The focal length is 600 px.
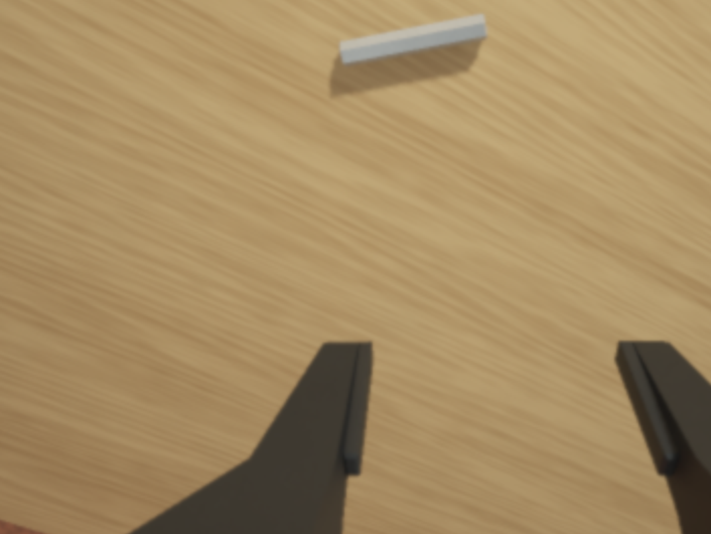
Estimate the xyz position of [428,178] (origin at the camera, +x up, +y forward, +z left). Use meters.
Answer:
(0.029, 0.194, -0.024)

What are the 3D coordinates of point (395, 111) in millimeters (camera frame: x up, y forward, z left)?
(47, 183, -13)

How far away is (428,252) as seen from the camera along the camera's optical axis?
20.9 cm

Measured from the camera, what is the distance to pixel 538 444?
254 mm

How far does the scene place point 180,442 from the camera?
0.907ft

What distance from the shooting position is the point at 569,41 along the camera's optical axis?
16.5 cm

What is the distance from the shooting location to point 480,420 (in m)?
0.250

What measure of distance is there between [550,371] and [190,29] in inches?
6.87

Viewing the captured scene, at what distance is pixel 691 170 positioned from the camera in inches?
7.11

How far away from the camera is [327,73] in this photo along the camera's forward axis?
179 millimetres

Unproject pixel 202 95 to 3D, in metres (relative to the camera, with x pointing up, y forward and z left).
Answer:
(0.052, 0.188, 0.046)

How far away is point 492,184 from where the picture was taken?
0.192 metres

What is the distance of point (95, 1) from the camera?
0.581 feet
